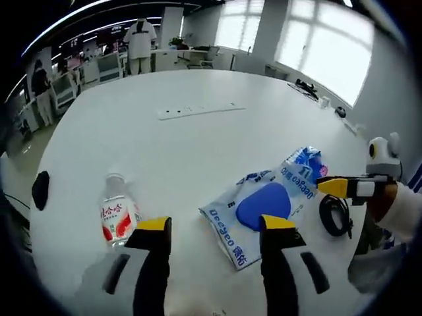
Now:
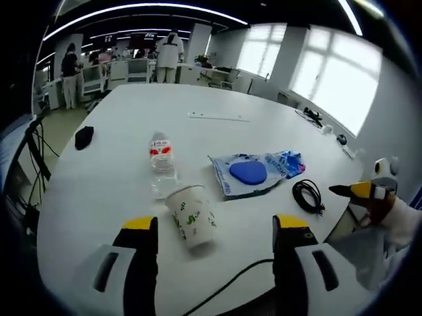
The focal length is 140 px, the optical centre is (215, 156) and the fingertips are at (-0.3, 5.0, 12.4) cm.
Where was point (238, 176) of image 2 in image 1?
[252, 223]
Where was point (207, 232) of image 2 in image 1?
out of view
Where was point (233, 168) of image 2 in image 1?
[241, 209]
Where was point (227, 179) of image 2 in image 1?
[236, 237]
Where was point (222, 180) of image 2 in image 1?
[230, 246]
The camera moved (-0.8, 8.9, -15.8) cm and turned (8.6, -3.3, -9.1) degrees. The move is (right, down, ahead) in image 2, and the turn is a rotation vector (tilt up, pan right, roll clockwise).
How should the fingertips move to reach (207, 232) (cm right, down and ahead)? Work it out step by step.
Match in image 1: out of view, so can't triangulate
Estimated depth ≈ 16.4 cm
Right of the camera ≈ -1.1 cm
Down from the camera ≈ 10.0 cm
From the fingertips = (right, down, depth) − fingertips = (-1.1, 10.0, 16.4) − (-0.3, 5.0, 12.4) = (-0.8, 5.0, 4.0) cm
Between the fingers? no
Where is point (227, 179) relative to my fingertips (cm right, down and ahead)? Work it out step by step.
Match in image 1: (236, 237)
Lens distortion: too large to triangulate
Estimated depth ≈ 30.5 cm
Right of the camera = (x − centre x) × depth ÷ focal length = (227 − 215) × 30.5 ÷ 140 = 2.6 cm
Down from the camera = (y − centre y) × depth ÷ focal length = (179 − 156) × 30.5 ÷ 140 = 5.0 cm
From the fingertips = (right, down, depth) − fingertips = (2.6, 5.0, 30.5) − (-0.3, 5.0, 12.4) = (2.9, 0.0, 18.1) cm
Between the fingers? no
